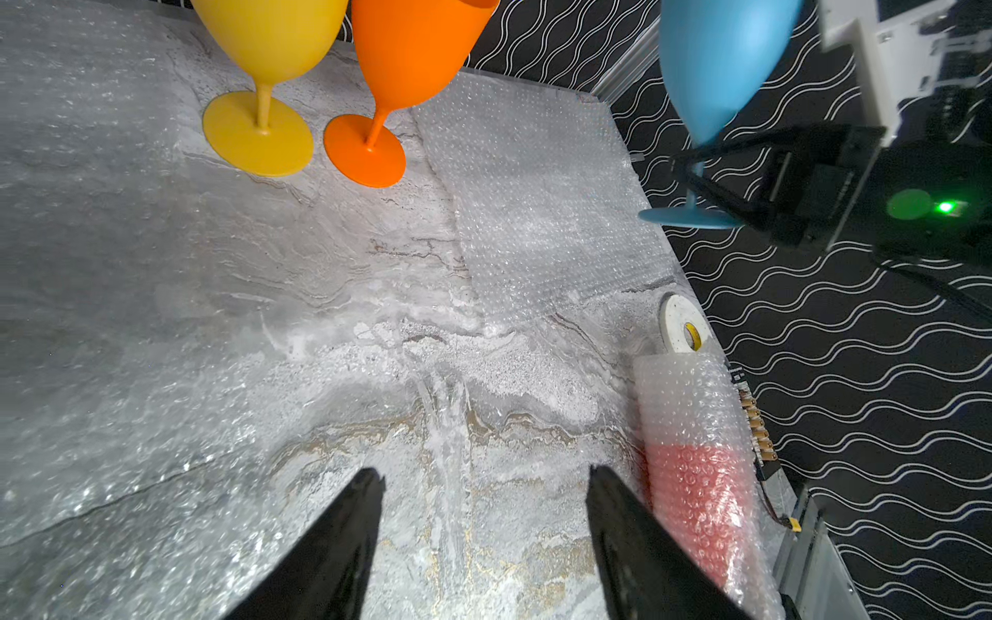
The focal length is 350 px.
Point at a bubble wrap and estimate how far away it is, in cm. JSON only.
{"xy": [545, 188], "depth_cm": 45.8}
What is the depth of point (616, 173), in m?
0.579
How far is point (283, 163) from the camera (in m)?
0.278
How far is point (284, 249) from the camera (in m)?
0.257
